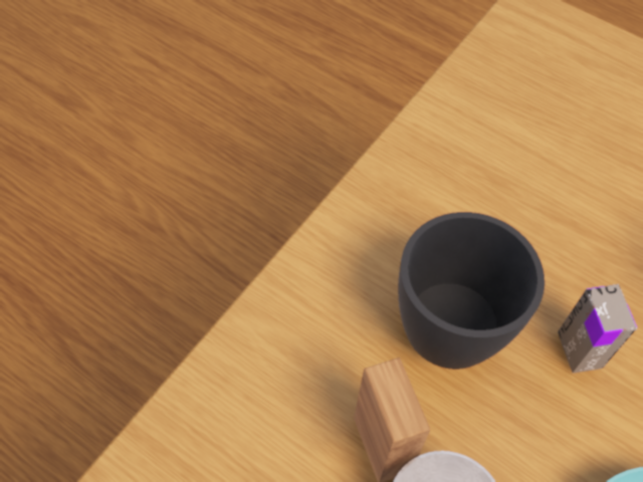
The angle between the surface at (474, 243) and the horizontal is 84 deg.
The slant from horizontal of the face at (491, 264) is 81 deg.
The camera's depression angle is 58 deg.
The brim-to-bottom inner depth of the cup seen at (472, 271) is 7.5cm.
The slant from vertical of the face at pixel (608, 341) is 0 deg.
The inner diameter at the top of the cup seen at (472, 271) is 8.5cm.
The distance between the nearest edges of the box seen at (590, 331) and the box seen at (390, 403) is 13.8cm.
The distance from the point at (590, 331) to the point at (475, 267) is 9.3cm.
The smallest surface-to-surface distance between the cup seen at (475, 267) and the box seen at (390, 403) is 3.6cm.
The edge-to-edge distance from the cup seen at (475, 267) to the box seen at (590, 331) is 3.2cm.
